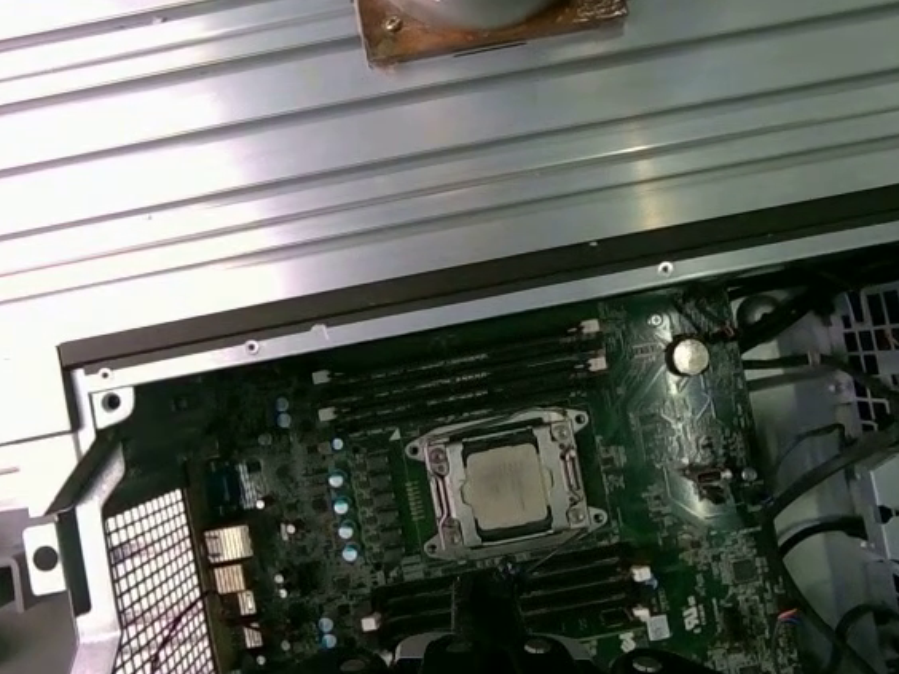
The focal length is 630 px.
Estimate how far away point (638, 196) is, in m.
0.385
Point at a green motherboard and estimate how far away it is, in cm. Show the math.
Pixel: (568, 443)
Edge pixels: (205, 582), (762, 482)
Size in the image = sqrt((762 - 205)^2 + (582 - 482)^2) = 566 px
Physical size ≈ 31.2 cm
Depth = focal length * physical size / size in the image = 630 * 31.2 / 566 = 34.7 cm
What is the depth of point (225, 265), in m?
0.386
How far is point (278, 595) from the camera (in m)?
0.353
